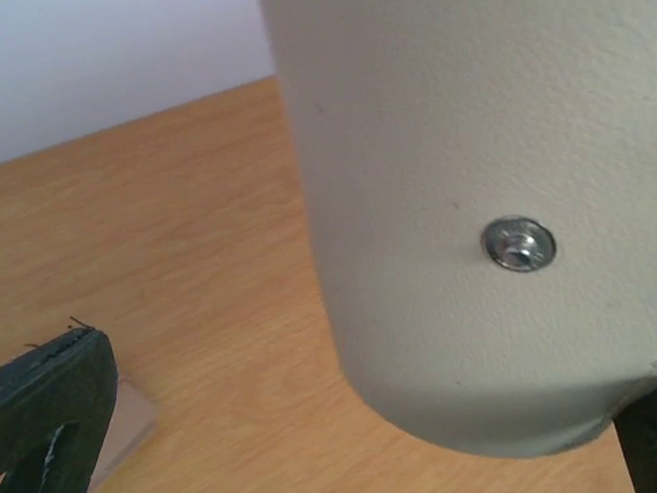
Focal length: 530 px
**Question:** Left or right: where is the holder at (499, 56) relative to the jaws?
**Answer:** Right!

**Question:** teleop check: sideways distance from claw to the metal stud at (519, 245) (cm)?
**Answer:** 2.3 cm to the right, approximately.

